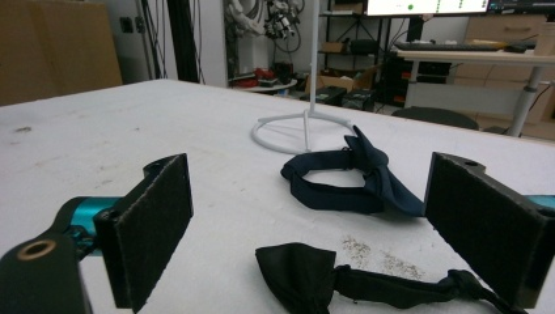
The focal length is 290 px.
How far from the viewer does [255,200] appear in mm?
234

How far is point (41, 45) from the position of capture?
5.113 feet

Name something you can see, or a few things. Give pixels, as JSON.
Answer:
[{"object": "black bow tie", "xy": [354, 278]}]

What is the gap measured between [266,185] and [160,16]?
1.550 meters

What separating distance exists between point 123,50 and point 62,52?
24.86 inches

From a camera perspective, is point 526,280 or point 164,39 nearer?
point 526,280

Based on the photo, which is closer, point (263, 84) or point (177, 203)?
point (177, 203)

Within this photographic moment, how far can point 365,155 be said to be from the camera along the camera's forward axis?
0.259 metres

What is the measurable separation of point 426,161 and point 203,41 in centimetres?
253.8

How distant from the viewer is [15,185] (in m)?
0.258

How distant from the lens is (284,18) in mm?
3012

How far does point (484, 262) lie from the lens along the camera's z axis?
74 mm

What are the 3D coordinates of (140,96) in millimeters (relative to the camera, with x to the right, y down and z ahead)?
(-271, -120, 562)

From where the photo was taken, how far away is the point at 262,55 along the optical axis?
3288 millimetres

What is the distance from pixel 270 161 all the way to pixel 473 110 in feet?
6.043

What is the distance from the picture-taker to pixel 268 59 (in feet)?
11.602

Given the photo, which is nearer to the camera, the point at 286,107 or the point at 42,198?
the point at 42,198

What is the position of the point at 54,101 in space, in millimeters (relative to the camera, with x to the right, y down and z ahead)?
(-419, -104, 531)
